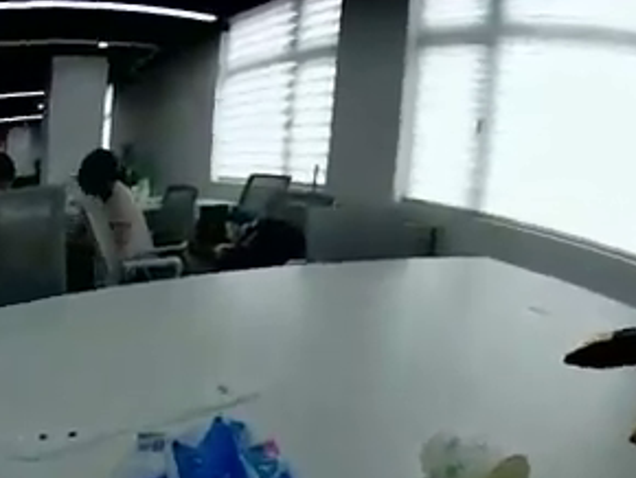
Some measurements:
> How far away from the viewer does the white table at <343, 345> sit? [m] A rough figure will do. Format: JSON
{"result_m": 0.69}
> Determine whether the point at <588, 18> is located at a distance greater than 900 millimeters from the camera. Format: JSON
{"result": true}
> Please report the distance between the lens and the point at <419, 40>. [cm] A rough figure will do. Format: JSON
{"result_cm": 300}
